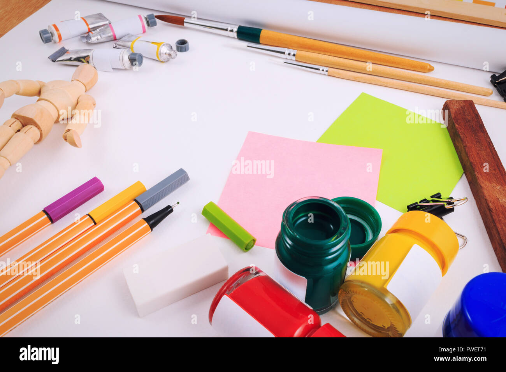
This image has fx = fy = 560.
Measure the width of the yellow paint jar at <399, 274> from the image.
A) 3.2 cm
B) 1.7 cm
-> A) 3.2 cm
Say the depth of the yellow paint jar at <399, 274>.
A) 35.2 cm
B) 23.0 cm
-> B) 23.0 cm
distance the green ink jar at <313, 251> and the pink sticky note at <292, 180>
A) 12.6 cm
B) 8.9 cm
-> B) 8.9 cm
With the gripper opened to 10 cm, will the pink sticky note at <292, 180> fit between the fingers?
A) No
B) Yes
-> B) Yes
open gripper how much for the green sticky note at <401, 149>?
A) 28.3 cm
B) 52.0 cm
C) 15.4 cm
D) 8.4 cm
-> D) 8.4 cm
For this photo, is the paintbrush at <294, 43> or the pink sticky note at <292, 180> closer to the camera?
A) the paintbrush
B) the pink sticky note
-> B) the pink sticky note
